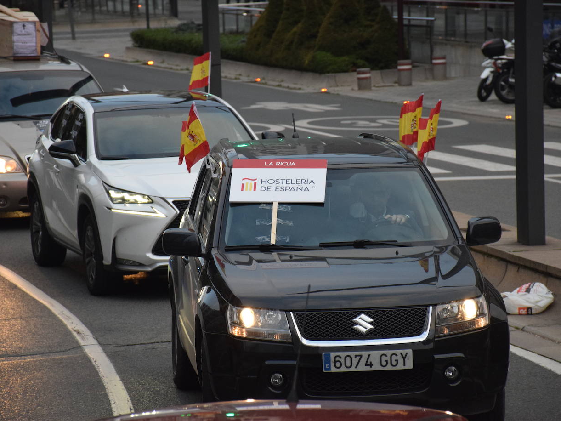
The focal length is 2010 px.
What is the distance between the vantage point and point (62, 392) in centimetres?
1300

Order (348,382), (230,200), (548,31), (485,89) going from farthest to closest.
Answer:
(548,31), (485,89), (230,200), (348,382)

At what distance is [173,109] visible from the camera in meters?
20.5

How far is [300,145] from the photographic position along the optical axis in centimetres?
1297

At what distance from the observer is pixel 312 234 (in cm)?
1144

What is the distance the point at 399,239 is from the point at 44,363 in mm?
3897

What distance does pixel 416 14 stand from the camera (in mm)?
71975

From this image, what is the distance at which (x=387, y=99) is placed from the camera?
188ft

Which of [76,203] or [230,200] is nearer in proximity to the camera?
[230,200]

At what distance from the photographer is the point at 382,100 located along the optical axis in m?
57.0

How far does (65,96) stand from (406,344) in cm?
1824

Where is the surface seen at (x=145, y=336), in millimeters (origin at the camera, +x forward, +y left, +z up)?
(15858, 1063, -993)

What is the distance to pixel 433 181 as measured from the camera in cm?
1225

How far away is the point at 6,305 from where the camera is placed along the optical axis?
18.0 metres

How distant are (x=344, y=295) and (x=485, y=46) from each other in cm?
4099

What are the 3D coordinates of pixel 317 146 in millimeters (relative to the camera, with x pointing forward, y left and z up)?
(12765, -237, 405)

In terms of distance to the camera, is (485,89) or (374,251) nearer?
(374,251)

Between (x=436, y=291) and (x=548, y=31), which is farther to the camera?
(x=548, y=31)

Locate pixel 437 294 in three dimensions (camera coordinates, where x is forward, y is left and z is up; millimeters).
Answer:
(9965, -778, -419)

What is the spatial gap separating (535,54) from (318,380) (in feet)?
28.8

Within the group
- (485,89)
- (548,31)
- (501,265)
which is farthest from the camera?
(548,31)

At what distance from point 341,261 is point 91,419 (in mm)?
2207

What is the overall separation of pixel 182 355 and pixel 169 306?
203 inches
